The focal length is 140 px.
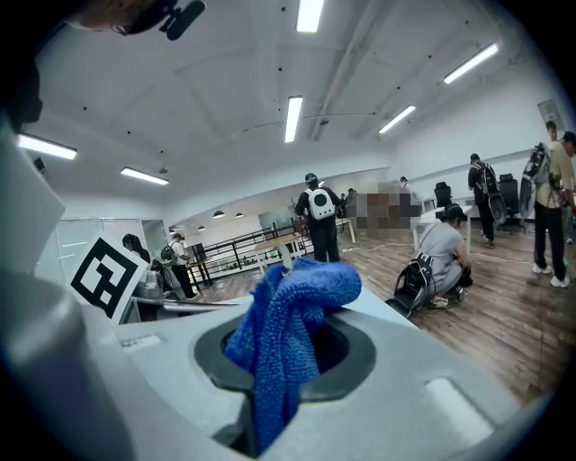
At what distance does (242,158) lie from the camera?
3.534 m

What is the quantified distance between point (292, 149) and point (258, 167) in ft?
3.807

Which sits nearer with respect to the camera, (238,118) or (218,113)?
(218,113)

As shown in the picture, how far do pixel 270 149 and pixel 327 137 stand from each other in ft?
5.978

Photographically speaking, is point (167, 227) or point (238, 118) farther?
point (167, 227)

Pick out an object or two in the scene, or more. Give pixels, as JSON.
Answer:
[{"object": "cloth", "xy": [301, 302]}]

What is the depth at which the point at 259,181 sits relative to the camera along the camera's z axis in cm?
369.2

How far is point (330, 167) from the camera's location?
386.9cm

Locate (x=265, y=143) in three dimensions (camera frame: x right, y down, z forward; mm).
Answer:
(-730, -2575, 3476)

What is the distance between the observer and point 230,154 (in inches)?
136.61

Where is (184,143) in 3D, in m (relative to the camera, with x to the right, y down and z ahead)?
(-2.488, -2.109, 2.384)

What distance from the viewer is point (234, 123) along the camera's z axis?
2422 millimetres

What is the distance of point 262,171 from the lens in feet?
12.025

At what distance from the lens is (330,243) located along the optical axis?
6.708ft

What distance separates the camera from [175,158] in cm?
265.5

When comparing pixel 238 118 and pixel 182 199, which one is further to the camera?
pixel 182 199

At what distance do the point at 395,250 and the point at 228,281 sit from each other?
407.2cm

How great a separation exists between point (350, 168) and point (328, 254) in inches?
129.14
